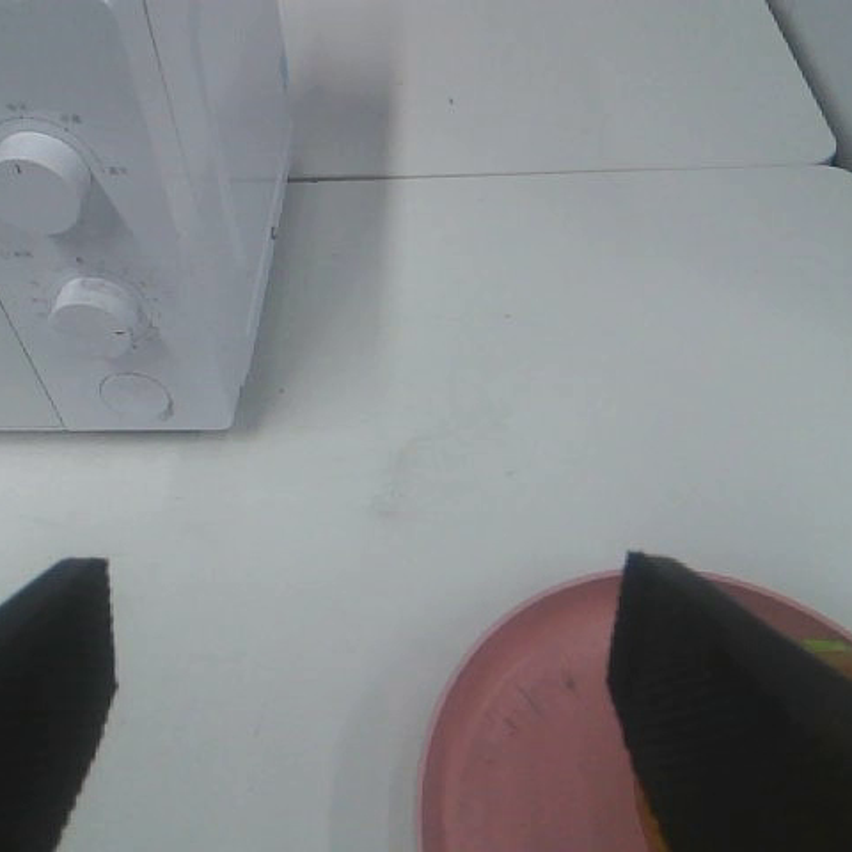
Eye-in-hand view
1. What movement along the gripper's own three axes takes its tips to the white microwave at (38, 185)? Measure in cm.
11.8cm to the left, 2.4cm up and 24.7cm forward.
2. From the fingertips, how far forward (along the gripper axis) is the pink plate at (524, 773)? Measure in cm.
18.1cm.
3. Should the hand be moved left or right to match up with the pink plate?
Right.
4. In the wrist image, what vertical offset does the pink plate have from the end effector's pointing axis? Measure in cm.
20.2cm down.
